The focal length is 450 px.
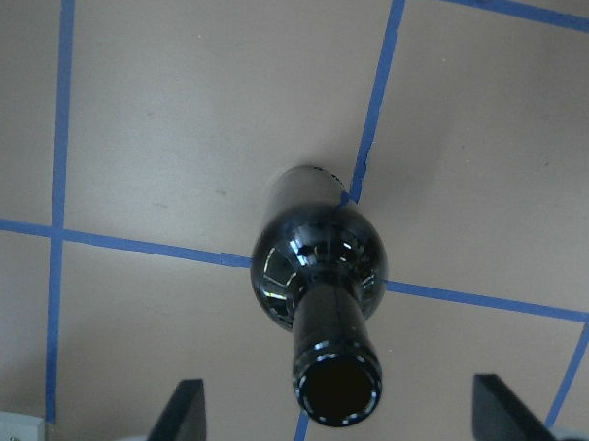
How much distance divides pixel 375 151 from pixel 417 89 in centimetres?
5.7

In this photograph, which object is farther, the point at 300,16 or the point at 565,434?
the point at 565,434

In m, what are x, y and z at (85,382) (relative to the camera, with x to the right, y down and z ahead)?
(-0.196, 0.152, 0.426)

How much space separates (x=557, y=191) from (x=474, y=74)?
4.91 inches

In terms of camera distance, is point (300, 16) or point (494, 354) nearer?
point (300, 16)

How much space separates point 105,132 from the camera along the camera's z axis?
360 millimetres

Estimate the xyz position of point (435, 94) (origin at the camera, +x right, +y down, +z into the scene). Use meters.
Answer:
(0.112, -0.100, 0.352)

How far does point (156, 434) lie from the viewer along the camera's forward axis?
0.371 feet

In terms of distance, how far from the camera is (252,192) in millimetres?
374

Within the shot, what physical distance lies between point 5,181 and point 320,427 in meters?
0.360

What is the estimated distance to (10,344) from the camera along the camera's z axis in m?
0.414

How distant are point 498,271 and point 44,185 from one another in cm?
39.3

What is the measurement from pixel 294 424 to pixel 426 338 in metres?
0.154

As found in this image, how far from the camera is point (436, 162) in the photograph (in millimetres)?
367

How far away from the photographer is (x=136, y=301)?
0.402 m

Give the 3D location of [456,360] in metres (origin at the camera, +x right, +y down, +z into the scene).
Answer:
(0.153, 0.133, 0.421)

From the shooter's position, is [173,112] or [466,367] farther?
[466,367]

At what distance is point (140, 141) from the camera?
0.362m

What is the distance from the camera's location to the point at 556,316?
0.407 m

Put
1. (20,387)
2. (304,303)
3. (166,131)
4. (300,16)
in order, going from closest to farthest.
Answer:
(304,303) < (300,16) < (166,131) < (20,387)

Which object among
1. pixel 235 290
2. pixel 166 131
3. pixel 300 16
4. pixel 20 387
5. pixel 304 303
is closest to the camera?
pixel 304 303

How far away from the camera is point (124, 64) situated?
1.134 ft

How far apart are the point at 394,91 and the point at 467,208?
117mm
